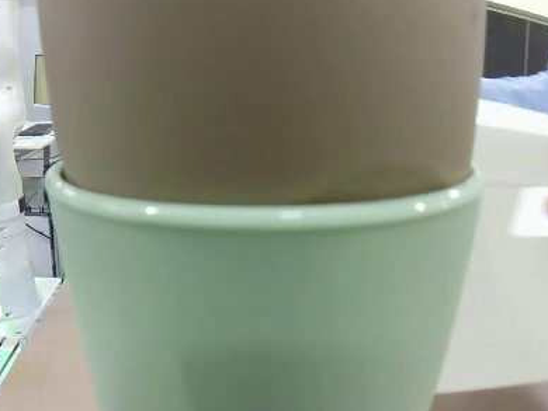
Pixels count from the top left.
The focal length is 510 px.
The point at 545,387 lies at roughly 45.9 cm from the camera.
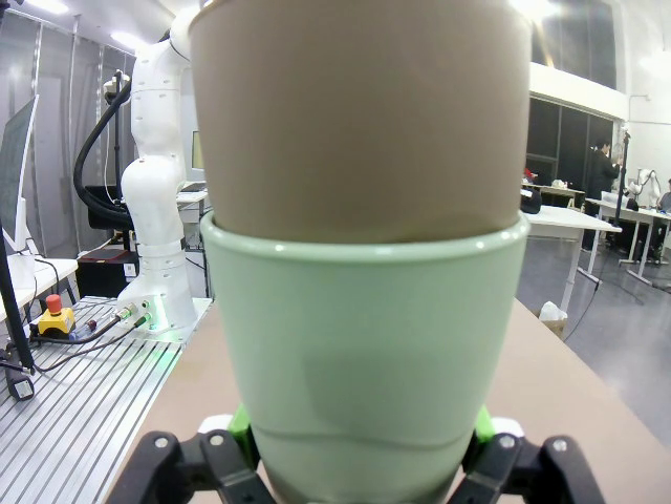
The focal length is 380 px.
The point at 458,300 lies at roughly 6.5 cm from the camera.
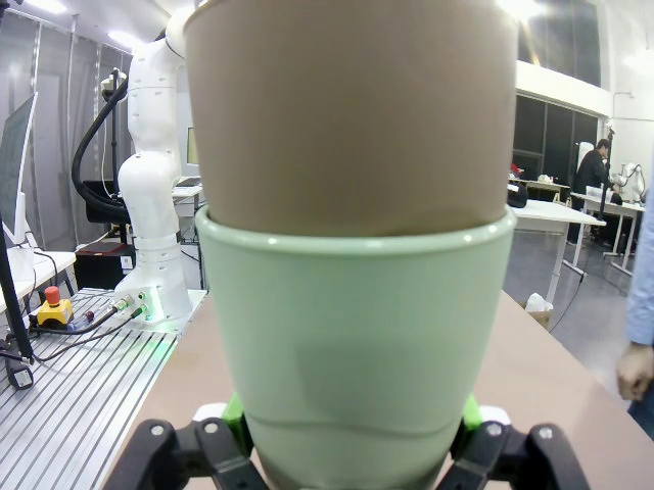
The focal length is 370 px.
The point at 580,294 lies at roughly 293.7 cm from the camera.
